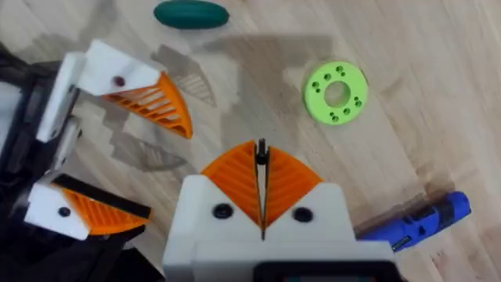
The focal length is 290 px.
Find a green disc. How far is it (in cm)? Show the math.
Location: (334, 71)
Edge pixels: (322, 121), (350, 64)
Apparent span = √((350 − 322)² + (121 − 64)²) = 64 px
True span ≈ 8.5 cm
Depth = focal length × true span ÷ apparent span = 290 × 8.5 ÷ 64 = 38.5 cm
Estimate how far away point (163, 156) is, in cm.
42.8
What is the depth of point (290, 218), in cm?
13.4
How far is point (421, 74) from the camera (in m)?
0.418
